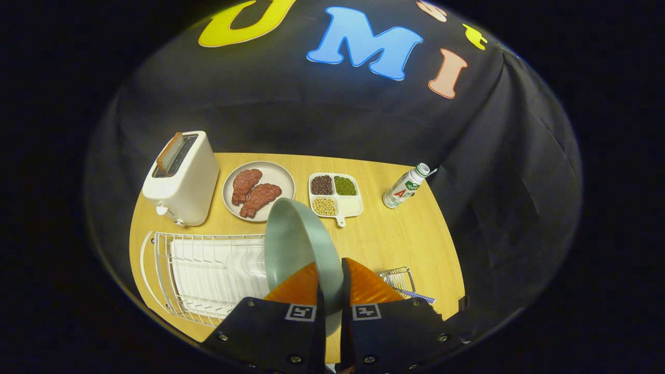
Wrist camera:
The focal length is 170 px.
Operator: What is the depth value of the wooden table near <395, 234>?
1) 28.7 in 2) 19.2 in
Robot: 2)
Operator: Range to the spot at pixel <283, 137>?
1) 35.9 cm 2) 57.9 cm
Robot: 2)
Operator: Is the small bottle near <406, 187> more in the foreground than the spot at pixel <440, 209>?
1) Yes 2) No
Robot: 1)
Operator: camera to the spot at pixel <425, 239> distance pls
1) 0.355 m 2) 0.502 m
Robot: 2)
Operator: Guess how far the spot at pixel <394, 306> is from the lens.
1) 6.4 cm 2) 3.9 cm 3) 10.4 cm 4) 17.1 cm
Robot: 1)
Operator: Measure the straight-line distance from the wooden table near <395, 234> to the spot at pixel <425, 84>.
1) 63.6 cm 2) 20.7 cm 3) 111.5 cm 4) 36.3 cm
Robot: 1)
